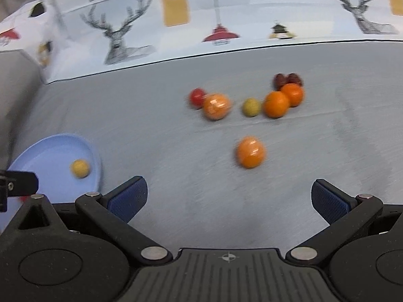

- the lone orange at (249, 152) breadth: 0.04 metres
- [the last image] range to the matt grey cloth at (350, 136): 0.32 metres
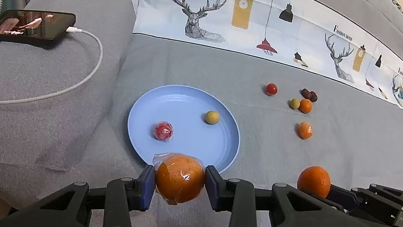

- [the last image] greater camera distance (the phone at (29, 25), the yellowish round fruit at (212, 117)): the yellowish round fruit
